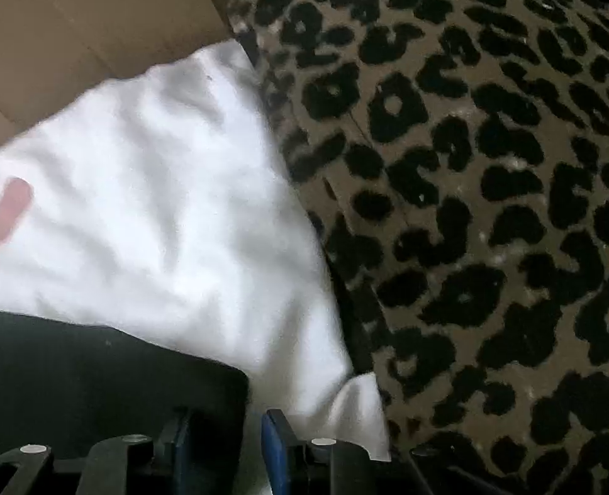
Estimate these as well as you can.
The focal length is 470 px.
Query: Which is closer: the point at 565,363, the point at 353,109?
Result: the point at 565,363
Query: What's the camera's distance to the point at 267,249?
Result: 203 millimetres
Query: Quick one: how much further out is the point at 373,344 than the point at 576,463?
Result: 49 millimetres
Query: Between the point at 100,229 and the point at 112,353, which is further from where the shot was taken?
Result: the point at 100,229
Query: What's the spatial distance between the point at 112,353 and the point at 373,344?
Result: 100 millimetres
Query: distance the point at 100,229 and the point at 353,109
Result: 174 millimetres
